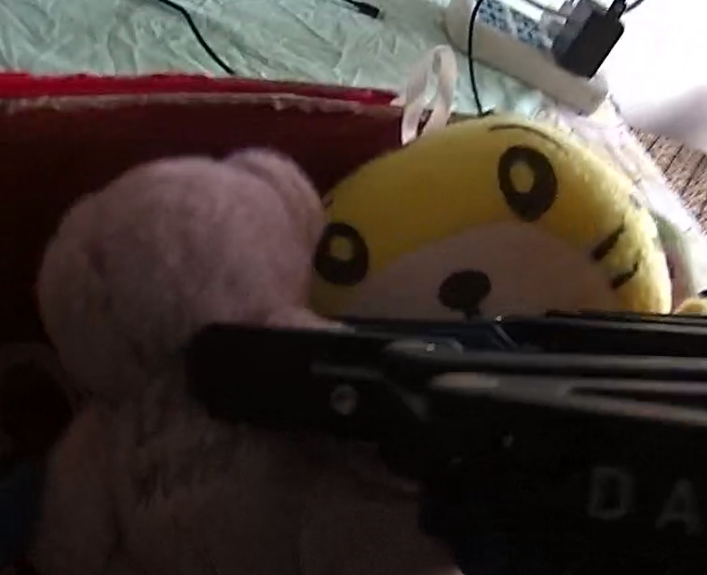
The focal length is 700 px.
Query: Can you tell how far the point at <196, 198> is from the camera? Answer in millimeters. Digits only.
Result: 135
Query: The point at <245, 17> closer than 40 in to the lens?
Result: yes
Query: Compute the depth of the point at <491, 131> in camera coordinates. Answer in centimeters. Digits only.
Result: 17.8
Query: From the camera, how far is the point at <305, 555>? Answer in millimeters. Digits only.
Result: 118
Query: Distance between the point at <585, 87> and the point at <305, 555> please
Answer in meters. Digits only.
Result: 0.583
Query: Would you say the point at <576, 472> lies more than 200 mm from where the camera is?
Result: no
